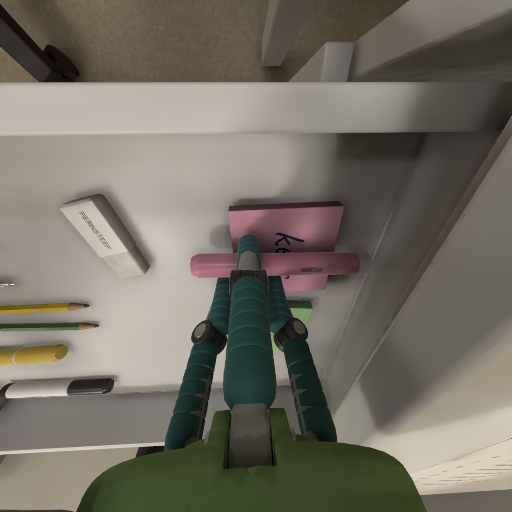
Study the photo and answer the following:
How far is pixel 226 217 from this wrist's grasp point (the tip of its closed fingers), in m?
0.044

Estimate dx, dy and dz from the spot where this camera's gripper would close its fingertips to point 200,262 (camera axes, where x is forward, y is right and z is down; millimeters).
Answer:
(-8, -31, -9)

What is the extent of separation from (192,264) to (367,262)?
0.386 ft

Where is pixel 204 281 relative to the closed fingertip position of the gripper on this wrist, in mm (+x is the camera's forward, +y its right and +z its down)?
(37, -41, 9)

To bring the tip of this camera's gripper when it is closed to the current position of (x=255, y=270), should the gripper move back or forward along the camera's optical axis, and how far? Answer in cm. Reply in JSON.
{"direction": "back", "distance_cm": 4.8}

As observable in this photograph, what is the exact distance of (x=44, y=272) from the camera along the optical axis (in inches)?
6.18

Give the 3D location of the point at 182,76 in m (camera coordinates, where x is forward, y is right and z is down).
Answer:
(0.451, -0.174, -0.424)

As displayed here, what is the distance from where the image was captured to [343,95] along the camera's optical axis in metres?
0.055

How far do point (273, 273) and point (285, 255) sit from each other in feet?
0.048

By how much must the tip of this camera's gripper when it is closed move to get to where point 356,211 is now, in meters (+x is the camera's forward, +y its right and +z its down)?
(0.005, 0.077, -0.046)

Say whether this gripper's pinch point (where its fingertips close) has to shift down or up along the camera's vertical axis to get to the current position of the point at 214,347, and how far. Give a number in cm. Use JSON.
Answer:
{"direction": "down", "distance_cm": 3.5}

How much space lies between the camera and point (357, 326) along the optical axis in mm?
189

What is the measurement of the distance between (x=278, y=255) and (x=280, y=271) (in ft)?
0.036

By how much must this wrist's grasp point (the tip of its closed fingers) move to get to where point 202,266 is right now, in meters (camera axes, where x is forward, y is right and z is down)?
(-0.008, -0.030, -0.007)

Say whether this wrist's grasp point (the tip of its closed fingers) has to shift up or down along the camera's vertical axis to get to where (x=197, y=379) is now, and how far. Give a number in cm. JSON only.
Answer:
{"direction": "down", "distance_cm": 4.2}

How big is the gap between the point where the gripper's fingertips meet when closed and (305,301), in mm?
83

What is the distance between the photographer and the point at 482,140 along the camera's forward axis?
0.085 metres

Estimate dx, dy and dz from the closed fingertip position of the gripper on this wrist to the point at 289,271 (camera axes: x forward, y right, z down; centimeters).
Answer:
(-0.3, 2.7, -0.3)

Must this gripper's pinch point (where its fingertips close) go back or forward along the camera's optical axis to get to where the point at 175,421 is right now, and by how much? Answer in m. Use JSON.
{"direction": "back", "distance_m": 0.058}

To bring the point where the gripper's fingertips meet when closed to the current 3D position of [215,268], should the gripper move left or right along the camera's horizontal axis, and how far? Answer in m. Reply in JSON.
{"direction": "left", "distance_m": 0.022}
